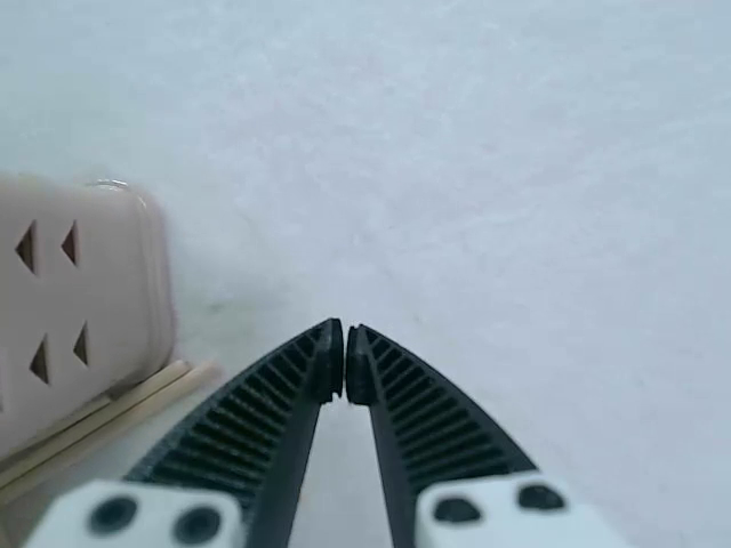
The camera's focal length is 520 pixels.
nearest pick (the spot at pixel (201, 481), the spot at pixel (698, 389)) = spot at pixel (201, 481)
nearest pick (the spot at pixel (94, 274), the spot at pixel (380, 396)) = spot at pixel (380, 396)
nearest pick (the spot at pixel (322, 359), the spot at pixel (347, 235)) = spot at pixel (322, 359)
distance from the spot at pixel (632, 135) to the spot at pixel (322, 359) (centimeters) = 12.9
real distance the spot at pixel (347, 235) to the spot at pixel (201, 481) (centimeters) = 11.0
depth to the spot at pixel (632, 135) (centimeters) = 17.3
